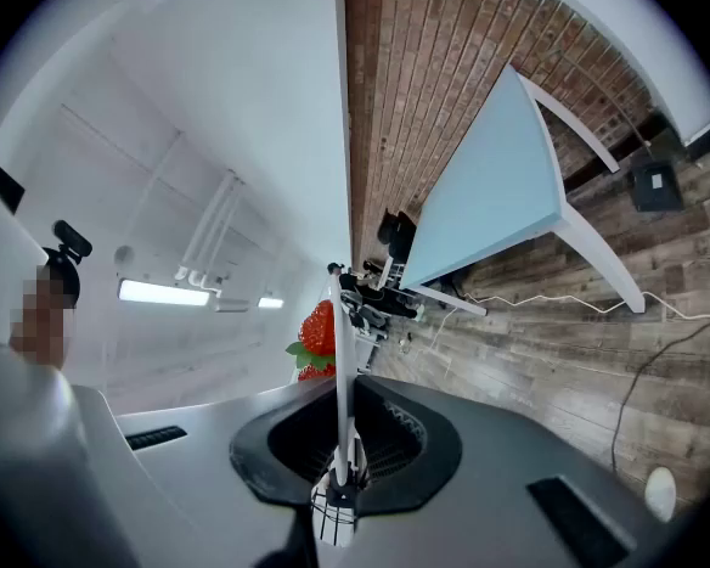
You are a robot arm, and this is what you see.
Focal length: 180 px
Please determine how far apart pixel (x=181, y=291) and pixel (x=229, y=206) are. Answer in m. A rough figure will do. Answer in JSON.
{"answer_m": 1.1}

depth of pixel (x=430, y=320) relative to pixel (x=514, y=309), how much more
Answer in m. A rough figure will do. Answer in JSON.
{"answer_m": 1.3}

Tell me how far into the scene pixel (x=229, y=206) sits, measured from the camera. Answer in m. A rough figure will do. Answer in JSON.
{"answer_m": 1.8}

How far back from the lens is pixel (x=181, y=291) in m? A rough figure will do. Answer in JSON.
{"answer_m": 1.6}

